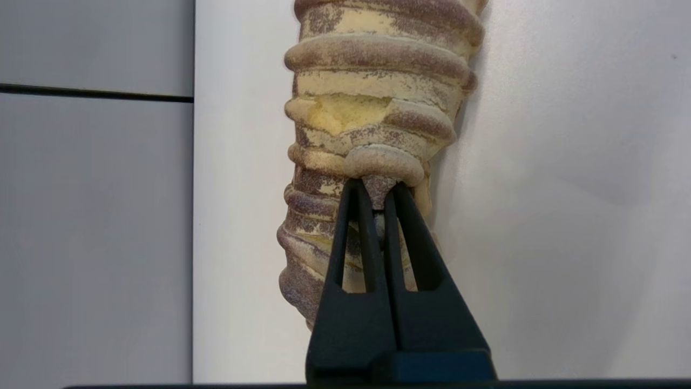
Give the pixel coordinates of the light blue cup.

light blue cup not found

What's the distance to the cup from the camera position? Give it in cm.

not in this picture

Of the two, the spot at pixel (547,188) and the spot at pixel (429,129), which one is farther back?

the spot at pixel (547,188)

